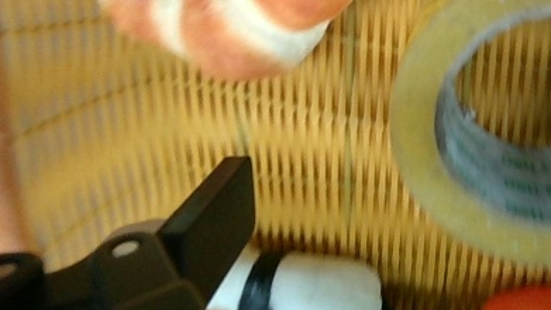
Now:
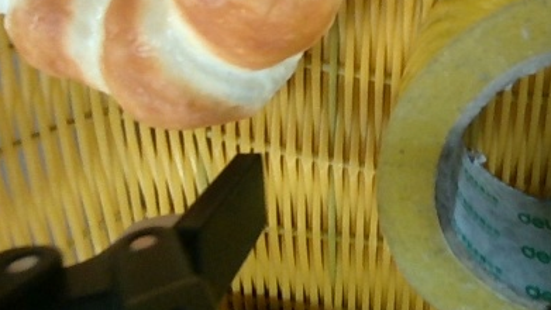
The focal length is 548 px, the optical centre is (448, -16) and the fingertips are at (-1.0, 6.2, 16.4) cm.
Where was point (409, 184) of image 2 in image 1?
[414, 117]
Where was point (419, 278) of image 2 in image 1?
[422, 193]
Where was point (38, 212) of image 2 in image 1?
[108, 160]
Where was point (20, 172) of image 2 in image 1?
[96, 125]
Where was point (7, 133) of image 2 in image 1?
[89, 91]
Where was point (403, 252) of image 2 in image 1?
[409, 173]
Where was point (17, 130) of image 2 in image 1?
[96, 90]
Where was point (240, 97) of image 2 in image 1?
[282, 54]
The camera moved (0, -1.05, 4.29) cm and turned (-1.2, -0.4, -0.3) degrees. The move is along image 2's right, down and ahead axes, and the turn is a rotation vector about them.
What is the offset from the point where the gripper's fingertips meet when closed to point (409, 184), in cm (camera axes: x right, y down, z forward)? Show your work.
Match in image 1: (414, 117)
Lens distortion: small
Corrected for the turn = (414, 117) rotated by (1.2, 0.4, 0.3) degrees = (417, 105)
Disparity in y = 105 − 184 = -79 px
Pixels from centre = 105 − (-16) = 121 px
Depth = (focal length × move down − pixels from centre × move ahead) ÷ disparity = (548 × (-1.05) − 121 × 4.29) ÷ (-79) = (-575.4 − 519.09) ÷ (-79) = -1094.49 ÷ (-79) = 13.9 cm
Right of the camera = (x − centre x) × depth ÷ focal length = (409 − 448) × 13.9 ÷ 548 = -1.0 cm
Down from the camera = (y − centre y) × depth ÷ focal length = (184 − (-16)) × 13.9 ÷ 548 = 5.1 cm
From the fingertips = (right, down, depth) − fingertips = (-1.0, 5.1, 13.9) − (-1.0, 6.2, 16.4) = (0.0, -1.1, -2.5) cm
Would the fingertips close on that exact spot? maybe
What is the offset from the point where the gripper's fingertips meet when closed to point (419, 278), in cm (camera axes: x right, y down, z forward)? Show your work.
Match in image 1: (422, 193)
Lens distortion: small
Corrected for the turn = (422, 193) rotated by (1.2, 0.4, 0.3) degrees = (425, 180)
Disparity in y = 180 − 278 = -98 px
Pixels from centre = 180 − (-16) = 196 px
Depth = (focal length × move down − pixels from centre × move ahead) ÷ disparity = (548 × (-1.05) − 196 × 4.29) ÷ (-98) = (-575.4 − 840.84) ÷ (-98) = -1416.24 ÷ (-98) = 14.5 cm
Right of the camera = (x − centre x) × depth ÷ focal length = (419 − 448) × 14.5 ÷ 548 = -0.8 cm
Down from the camera = (y − centre y) × depth ÷ focal length = (278 − (-16)) × 14.5 ÷ 548 = 7.8 cm
From the fingertips = (right, down, depth) − fingertips = (-0.8, 7.8, 14.5) − (-1.0, 6.2, 16.4) = (0.2, 1.6, -1.9) cm
Would the fingertips close on that exact spot? maybe
